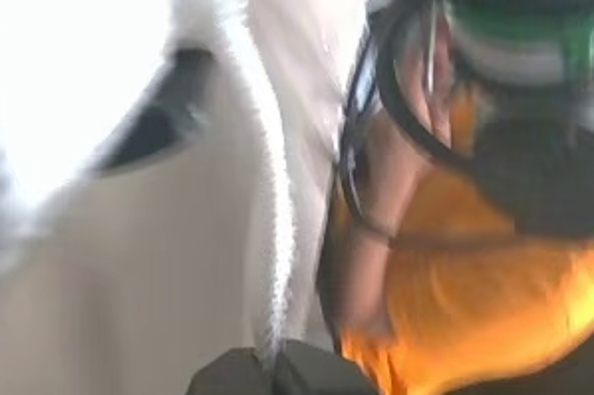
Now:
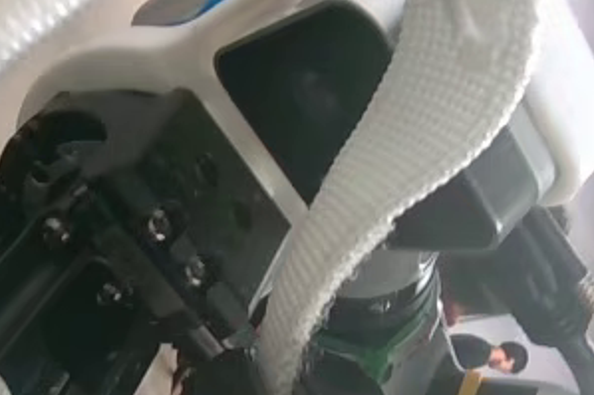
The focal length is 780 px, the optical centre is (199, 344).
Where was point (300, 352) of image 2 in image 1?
moved
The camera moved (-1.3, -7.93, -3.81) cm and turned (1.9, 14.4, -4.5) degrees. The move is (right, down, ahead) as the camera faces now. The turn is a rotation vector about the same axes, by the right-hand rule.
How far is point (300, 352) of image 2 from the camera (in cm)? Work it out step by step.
Match in image 1: it moved, so can't triangulate
Depth ≈ 8.0 cm
